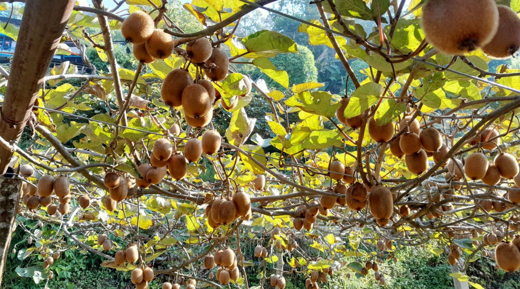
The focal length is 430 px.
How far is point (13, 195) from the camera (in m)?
1.091
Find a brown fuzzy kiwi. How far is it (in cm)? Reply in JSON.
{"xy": [175, 86], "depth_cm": 66.8}
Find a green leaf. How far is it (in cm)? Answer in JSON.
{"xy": [269, 42], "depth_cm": 70.1}
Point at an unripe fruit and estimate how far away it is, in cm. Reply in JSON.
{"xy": [138, 27], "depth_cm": 58.6}
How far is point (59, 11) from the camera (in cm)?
57.2
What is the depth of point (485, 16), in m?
0.368
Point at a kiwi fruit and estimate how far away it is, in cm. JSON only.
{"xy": [380, 203], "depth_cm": 84.0}
